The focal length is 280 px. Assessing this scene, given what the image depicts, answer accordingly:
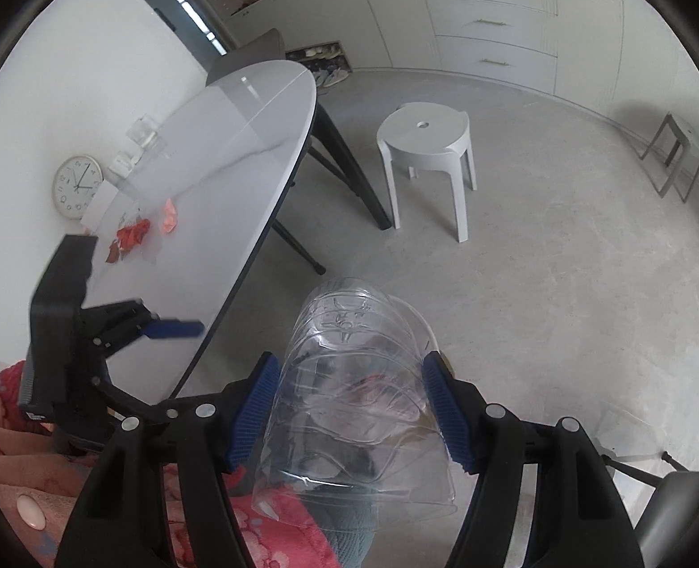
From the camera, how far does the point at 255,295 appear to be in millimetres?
1217

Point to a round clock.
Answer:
(77, 187)

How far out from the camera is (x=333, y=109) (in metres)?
1.633

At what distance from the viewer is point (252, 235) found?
30.7 cm

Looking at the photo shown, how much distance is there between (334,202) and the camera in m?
1.276

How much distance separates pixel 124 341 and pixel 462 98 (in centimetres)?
186.7

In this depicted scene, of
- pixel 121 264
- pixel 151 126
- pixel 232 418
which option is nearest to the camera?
pixel 232 418

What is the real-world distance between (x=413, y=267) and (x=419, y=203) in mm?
306

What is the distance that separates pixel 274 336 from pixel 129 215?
30.79 inches

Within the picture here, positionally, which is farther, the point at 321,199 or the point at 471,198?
the point at 321,199

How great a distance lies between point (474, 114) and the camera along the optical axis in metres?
1.230

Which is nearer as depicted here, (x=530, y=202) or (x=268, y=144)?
(x=268, y=144)

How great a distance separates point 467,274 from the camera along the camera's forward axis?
3.098 feet

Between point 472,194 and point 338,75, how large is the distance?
1.654m

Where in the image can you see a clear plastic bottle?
[355,395]

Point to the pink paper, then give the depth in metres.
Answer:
(171, 217), 0.381 metres

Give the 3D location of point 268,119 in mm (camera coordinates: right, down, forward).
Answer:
(-145, -296, 417)

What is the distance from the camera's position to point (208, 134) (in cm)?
50.7

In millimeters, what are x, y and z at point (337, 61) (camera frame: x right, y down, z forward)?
(-100, -1890, 1770)

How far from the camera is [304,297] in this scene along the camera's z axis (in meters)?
1.131
